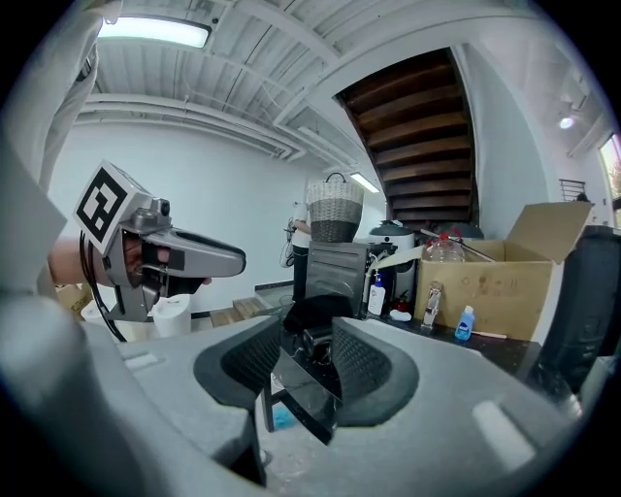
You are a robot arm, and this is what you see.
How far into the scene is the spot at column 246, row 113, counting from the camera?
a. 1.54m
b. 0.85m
a
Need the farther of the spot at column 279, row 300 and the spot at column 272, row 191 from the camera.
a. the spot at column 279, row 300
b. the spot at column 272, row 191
b
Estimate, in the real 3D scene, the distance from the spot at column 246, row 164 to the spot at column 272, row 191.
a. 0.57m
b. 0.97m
a
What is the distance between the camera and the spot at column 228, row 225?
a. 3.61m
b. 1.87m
b
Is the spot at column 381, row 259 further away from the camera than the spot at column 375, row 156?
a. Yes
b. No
b
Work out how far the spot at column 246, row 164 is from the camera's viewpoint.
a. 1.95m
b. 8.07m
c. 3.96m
a
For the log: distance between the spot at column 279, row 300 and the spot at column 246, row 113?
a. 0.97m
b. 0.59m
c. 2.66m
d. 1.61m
c
